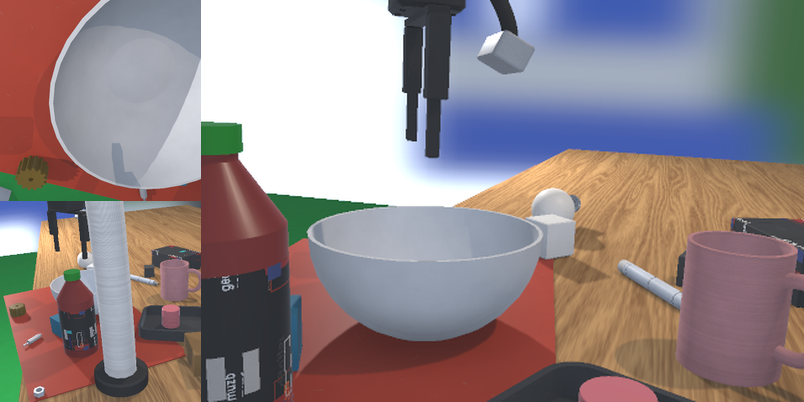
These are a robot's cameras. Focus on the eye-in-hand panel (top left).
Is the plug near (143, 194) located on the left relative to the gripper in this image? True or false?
False.
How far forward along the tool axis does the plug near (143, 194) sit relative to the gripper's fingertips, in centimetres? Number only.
12.3
